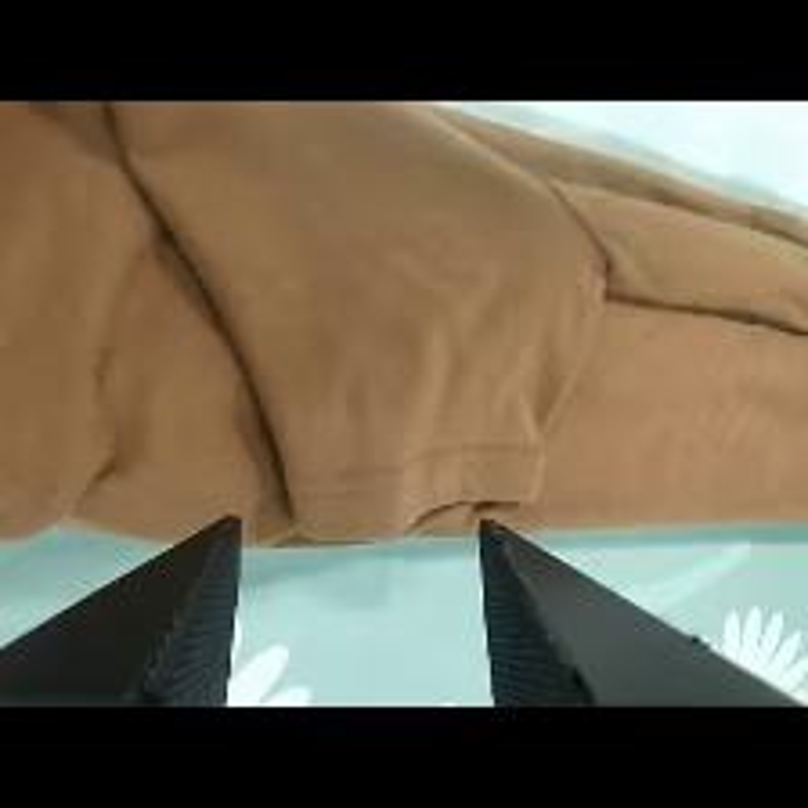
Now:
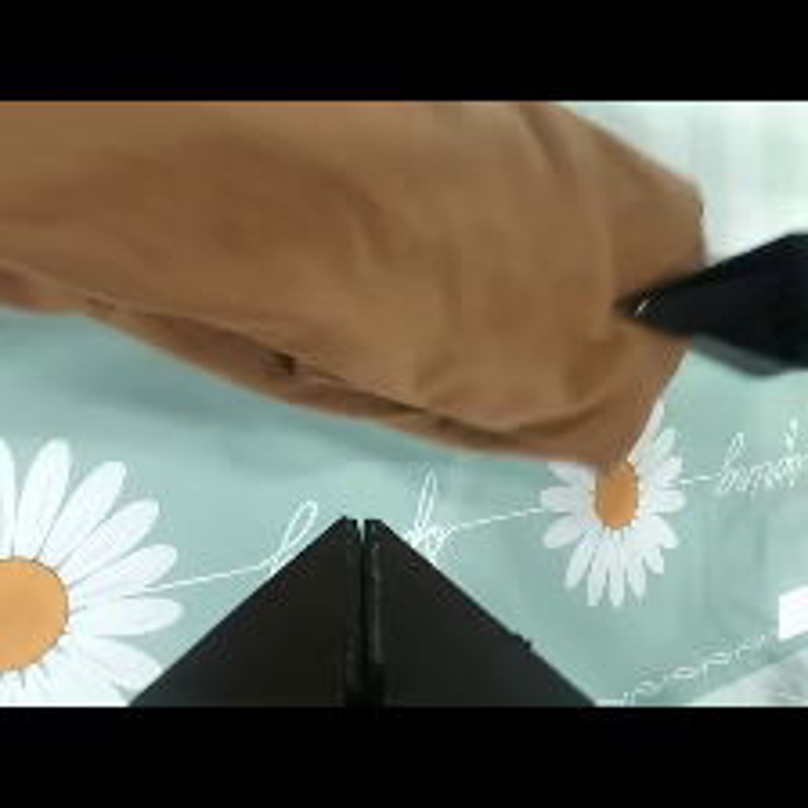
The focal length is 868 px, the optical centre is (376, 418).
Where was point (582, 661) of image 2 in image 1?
out of view
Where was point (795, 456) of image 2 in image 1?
out of view
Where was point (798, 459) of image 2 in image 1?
out of view
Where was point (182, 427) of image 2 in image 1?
[352, 616]
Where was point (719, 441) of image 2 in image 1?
out of view
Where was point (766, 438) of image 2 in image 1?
out of view
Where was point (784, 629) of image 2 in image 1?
out of view
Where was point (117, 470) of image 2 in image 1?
[284, 654]
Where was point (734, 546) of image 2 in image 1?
out of view
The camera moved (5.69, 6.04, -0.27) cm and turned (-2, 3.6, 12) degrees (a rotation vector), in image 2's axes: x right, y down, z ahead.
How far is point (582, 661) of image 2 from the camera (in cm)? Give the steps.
In image 1: out of view, so can't triangulate
Depth by eye ≈ 44.8 cm
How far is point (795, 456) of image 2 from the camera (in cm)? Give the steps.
In image 1: out of view, so can't triangulate
Depth by eye ≈ 56.6 cm
